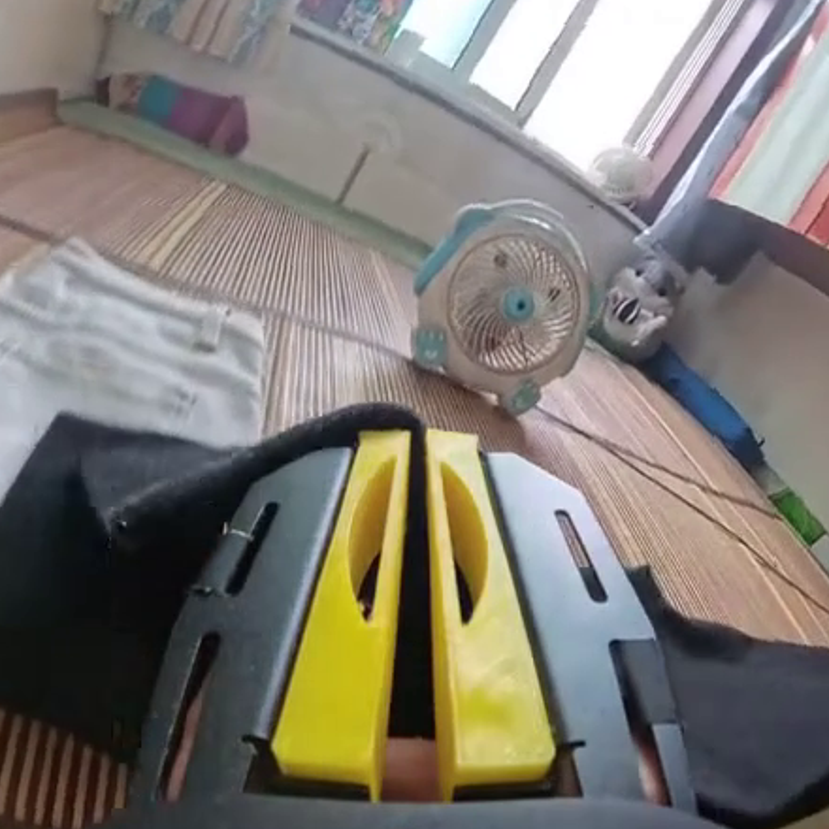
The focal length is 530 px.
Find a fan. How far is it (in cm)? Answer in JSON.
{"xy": [509, 298], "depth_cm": 90.7}
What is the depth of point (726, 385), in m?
1.985
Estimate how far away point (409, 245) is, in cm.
174.9
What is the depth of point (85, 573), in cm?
24.2
